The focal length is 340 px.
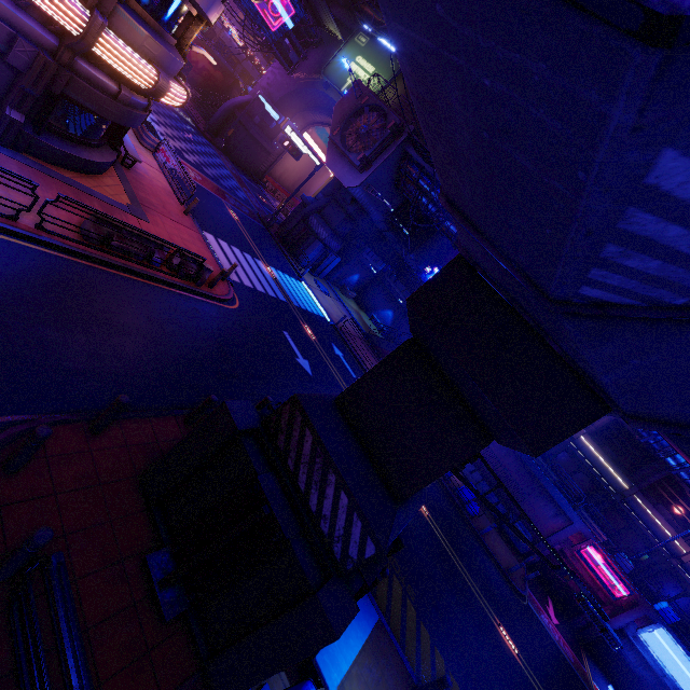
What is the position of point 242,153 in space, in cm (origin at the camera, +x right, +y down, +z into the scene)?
(-1191, -2214, 3991)

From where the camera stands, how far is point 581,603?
5223mm

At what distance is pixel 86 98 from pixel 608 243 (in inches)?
589

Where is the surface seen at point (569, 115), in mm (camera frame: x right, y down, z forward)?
(850, -866, 1305)

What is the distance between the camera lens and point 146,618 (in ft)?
18.2

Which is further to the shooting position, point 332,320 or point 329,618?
point 332,320

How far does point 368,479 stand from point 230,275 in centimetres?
1464

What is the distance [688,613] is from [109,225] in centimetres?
4211

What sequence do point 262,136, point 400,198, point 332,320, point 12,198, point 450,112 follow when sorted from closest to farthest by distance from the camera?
point 450,112, point 12,198, point 332,320, point 400,198, point 262,136

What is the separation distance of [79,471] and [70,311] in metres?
4.46

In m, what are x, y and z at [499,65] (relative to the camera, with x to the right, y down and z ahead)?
(0.64, -1.16, 1.43)

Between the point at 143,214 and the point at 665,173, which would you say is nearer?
the point at 665,173

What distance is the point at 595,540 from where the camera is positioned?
22.7m

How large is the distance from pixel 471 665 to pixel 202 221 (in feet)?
76.2

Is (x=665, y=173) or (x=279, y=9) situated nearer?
(x=665, y=173)

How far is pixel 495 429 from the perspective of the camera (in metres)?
5.09

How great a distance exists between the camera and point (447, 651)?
11.2 meters

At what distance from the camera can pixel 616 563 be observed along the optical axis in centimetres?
2212

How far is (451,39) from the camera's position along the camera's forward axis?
62.6 inches

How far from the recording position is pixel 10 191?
9461mm

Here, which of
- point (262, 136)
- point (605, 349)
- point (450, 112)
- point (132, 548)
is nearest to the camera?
point (450, 112)

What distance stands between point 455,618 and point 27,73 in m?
22.1

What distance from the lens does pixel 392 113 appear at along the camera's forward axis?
24.3 metres
